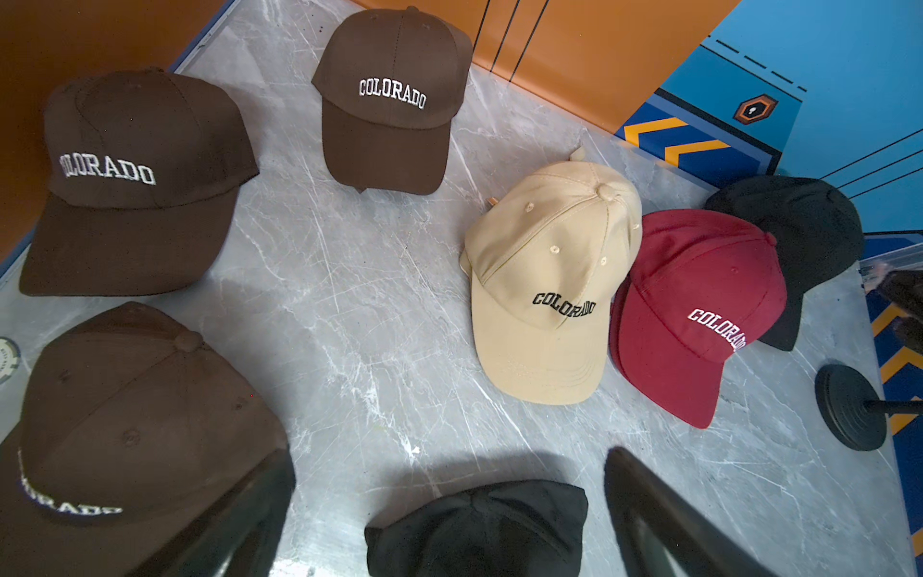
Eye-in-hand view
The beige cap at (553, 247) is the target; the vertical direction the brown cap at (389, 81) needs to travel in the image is down.
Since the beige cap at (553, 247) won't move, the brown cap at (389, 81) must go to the right in the image to meet it.
